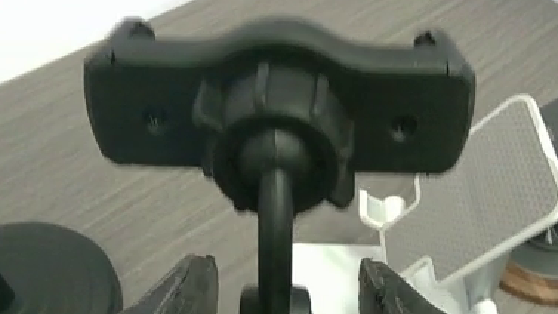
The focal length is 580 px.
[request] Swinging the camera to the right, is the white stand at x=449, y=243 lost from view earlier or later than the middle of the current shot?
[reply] later
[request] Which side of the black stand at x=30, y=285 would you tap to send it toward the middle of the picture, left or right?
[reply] left
